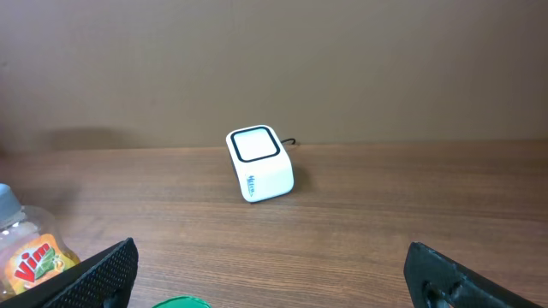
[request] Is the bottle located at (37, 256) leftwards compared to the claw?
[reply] yep
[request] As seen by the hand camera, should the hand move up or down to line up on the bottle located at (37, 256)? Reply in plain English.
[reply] It has to go down to point at the bottle located at (37, 256).
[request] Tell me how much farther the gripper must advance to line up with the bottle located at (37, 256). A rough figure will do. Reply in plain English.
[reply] About 12 centimetres, forward only.
